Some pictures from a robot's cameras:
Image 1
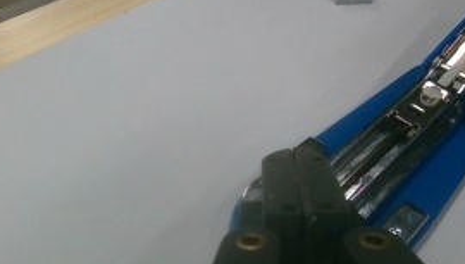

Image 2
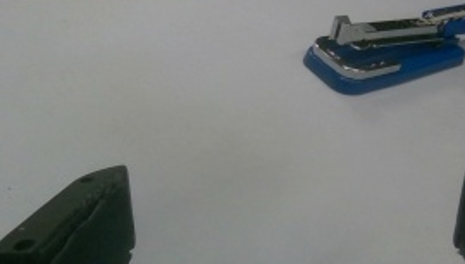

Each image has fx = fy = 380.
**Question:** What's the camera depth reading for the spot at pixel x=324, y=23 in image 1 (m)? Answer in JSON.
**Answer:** {"answer_m": 0.237}

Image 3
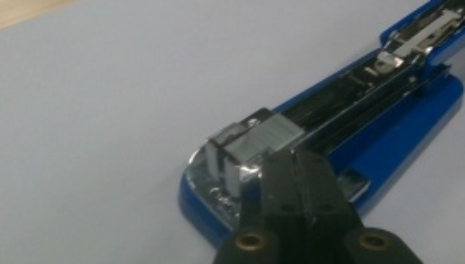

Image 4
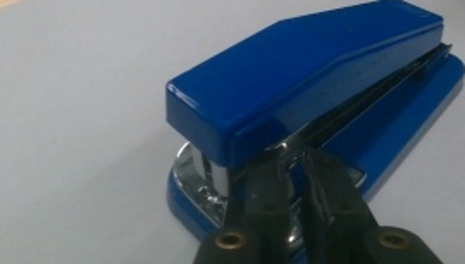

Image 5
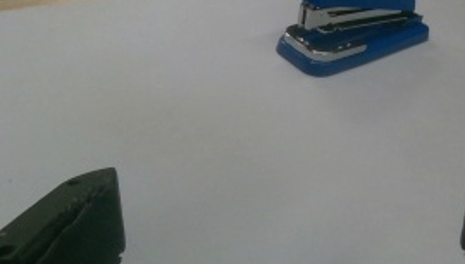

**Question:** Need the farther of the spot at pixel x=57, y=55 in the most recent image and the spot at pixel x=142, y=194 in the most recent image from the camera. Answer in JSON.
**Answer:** {"answer": "spot at pixel x=57, y=55 in the most recent image"}

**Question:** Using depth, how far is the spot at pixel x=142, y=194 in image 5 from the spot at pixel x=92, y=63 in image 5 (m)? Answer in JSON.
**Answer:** {"answer_m": 0.142}

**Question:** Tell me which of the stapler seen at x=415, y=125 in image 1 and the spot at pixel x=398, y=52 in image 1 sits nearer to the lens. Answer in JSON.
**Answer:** {"answer": "stapler seen at x=415, y=125 in image 1"}

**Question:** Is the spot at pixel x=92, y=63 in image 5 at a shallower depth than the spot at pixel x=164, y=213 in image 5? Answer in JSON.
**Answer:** {"answer": false}

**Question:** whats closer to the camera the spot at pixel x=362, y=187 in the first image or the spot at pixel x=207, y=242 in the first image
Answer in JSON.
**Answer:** {"answer": "spot at pixel x=362, y=187 in the first image"}

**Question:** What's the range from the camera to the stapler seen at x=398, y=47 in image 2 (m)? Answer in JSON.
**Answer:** {"answer_m": 0.279}

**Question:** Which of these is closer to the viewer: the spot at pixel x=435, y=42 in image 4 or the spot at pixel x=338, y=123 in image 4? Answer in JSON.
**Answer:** {"answer": "spot at pixel x=338, y=123 in image 4"}

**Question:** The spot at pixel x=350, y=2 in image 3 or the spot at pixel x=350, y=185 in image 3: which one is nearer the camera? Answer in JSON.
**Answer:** {"answer": "spot at pixel x=350, y=185 in image 3"}

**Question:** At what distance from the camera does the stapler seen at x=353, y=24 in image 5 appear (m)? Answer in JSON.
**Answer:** {"answer_m": 0.286}

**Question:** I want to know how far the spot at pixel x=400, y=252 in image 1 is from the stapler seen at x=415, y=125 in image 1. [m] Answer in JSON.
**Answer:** {"answer_m": 0.079}

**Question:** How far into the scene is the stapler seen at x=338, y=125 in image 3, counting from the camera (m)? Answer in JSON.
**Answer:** {"answer_m": 0.130}

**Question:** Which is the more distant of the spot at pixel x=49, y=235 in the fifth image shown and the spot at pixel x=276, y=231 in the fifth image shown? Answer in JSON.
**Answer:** {"answer": "spot at pixel x=276, y=231 in the fifth image shown"}

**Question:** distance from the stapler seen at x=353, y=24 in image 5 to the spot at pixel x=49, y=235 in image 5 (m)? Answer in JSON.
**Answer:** {"answer_m": 0.272}

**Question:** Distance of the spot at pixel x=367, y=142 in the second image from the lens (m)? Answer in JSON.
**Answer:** {"answer_m": 0.218}

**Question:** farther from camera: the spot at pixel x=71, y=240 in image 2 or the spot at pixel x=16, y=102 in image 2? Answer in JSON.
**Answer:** {"answer": "spot at pixel x=16, y=102 in image 2"}

